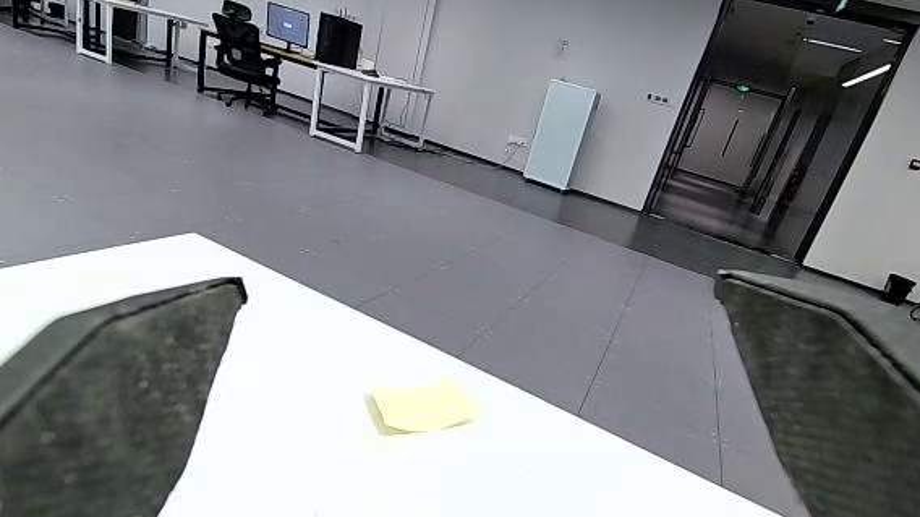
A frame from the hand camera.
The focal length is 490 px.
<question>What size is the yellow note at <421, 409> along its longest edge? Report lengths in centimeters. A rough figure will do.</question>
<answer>Around 8 centimeters long.</answer>
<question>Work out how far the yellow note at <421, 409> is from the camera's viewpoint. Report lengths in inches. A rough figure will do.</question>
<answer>16 inches from the camera.</answer>
